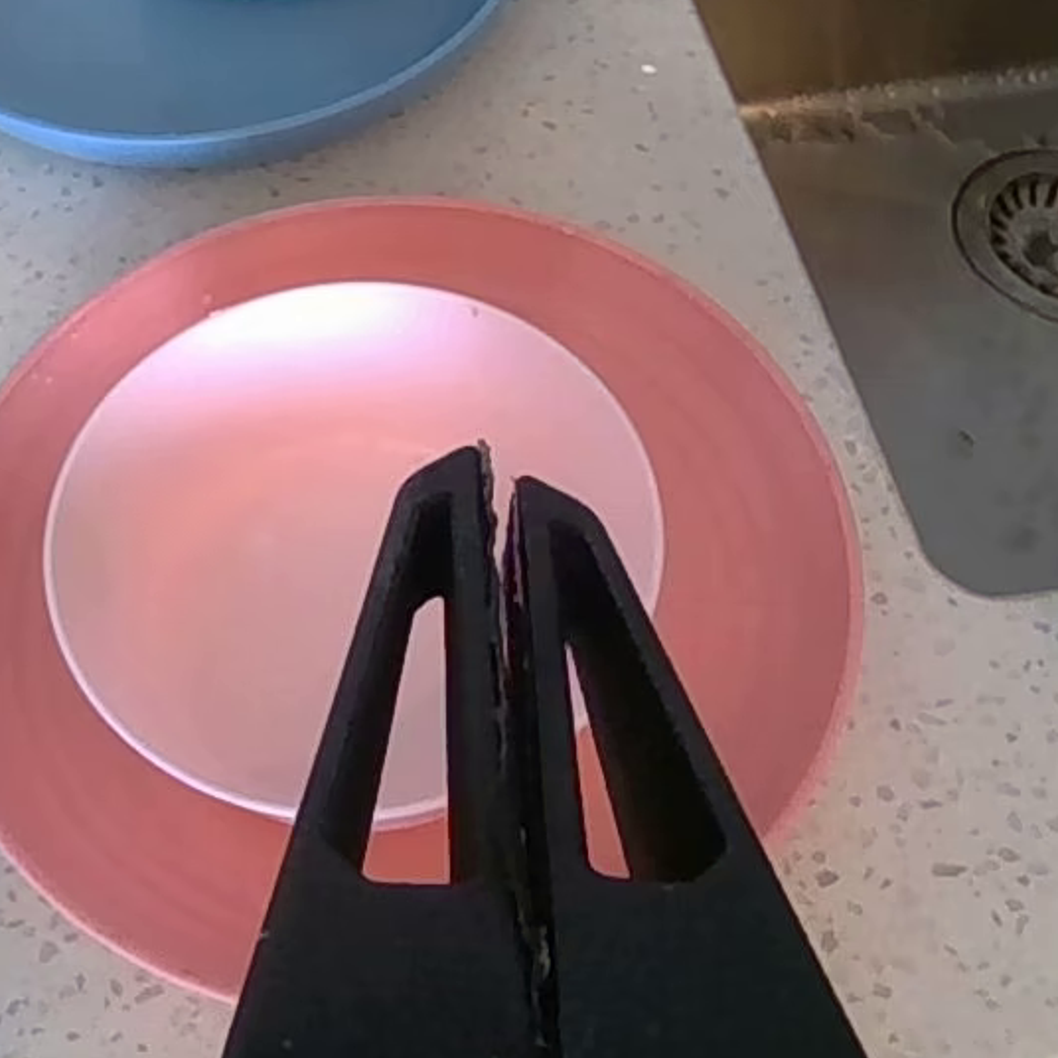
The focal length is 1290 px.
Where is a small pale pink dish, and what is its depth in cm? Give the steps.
Position in the image: (247, 453)
Edges: (71, 673), (584, 366)
Span in the image = sqrt((584 - 71)^2 + (673 - 366)^2) = 598 px
True span: about 10.9 cm
Depth = focal length * true span / span in the image = 1290 * 10.9 / 598 = 23.5 cm
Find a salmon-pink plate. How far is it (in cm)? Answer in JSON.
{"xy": [151, 857], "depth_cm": 23.4}
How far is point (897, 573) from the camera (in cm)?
28.3
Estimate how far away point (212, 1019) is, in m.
0.249
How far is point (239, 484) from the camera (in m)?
0.259
